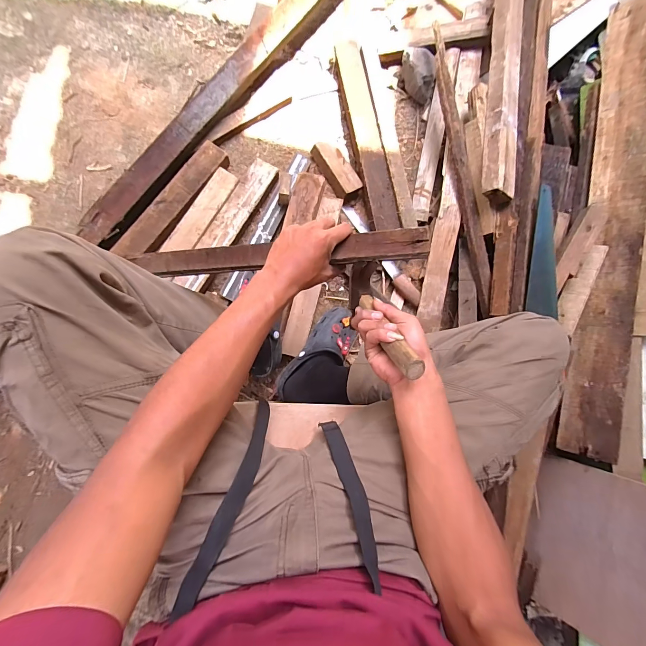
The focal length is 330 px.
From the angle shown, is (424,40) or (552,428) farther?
(424,40)

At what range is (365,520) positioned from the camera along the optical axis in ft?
1.160

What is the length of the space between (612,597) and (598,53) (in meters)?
1.291

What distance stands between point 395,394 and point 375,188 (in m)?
0.583

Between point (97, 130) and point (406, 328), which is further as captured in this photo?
point (97, 130)

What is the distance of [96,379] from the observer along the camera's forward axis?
315 millimetres

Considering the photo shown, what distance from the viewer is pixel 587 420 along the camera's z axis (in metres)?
0.677

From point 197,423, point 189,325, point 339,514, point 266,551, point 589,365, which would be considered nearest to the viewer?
point 197,423

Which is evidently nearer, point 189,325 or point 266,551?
point 266,551

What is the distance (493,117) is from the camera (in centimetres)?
73.1

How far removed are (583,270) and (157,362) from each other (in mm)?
823

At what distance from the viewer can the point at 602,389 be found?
0.668 metres

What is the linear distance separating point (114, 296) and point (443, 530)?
1.395 feet

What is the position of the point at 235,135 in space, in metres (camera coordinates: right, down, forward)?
(-0.221, -0.472, 0.830)

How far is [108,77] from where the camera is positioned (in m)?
0.809

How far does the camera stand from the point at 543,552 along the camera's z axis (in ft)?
2.417

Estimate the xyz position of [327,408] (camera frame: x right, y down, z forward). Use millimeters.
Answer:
(8, 133, 516)

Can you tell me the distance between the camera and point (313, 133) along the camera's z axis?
87.5 centimetres

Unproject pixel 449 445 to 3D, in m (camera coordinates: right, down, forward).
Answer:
(0.146, 0.142, 0.381)

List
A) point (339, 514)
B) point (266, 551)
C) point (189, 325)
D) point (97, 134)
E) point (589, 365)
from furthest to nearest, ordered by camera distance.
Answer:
point (97, 134), point (589, 365), point (189, 325), point (339, 514), point (266, 551)

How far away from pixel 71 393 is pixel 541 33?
1.208 metres

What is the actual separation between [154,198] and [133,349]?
55.1 cm

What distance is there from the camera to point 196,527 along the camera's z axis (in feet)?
1.161
